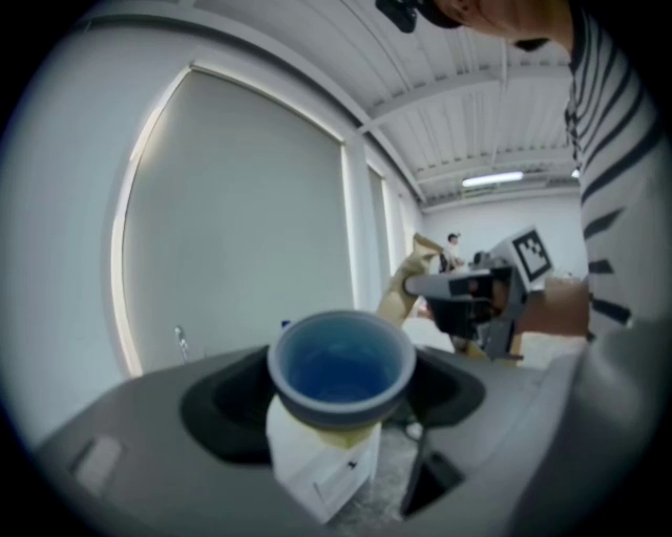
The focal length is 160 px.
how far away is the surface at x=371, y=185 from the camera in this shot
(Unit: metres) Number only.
1.859
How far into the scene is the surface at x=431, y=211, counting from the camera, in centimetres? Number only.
354.3
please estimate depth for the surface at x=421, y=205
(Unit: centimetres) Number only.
354.5
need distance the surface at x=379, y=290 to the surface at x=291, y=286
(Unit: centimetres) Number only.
86.2
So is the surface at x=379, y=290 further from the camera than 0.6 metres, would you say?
yes
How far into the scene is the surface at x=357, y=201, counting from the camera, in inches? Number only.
54.3
